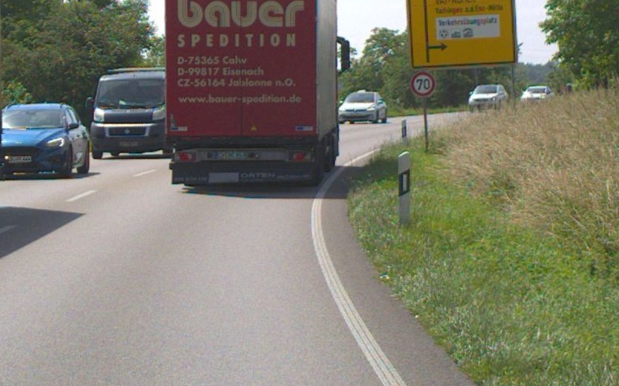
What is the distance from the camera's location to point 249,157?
4317 cm

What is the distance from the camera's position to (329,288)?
21907mm

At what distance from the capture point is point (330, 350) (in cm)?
1657

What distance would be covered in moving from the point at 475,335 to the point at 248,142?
29910 millimetres

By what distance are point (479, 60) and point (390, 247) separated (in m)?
34.7

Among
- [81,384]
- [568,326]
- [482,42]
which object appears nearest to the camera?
[81,384]

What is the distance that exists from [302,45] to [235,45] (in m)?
1.11

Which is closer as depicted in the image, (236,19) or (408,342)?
(408,342)

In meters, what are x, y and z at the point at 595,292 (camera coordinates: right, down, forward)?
(2.19, 0.75, 20.34)

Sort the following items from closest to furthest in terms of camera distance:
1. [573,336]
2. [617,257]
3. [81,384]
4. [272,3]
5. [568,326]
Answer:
[81,384]
[573,336]
[568,326]
[617,257]
[272,3]

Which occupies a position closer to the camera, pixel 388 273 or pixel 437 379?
pixel 437 379

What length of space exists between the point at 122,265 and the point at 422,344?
800 centimetres

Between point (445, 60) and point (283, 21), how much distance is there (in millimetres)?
19105

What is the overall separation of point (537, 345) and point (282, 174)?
91.3 feet

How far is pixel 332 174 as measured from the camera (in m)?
45.5

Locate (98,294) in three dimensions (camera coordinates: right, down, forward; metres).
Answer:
(-1.68, 0.81, 20.88)

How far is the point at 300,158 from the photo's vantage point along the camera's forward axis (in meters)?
43.3

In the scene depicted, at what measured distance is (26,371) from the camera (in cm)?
1495

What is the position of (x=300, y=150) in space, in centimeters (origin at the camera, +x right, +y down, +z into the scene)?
(-15, -70, 4331)

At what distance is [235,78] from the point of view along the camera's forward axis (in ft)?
142

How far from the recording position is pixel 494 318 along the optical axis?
681 inches

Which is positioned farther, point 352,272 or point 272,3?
point 272,3

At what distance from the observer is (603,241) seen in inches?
1004
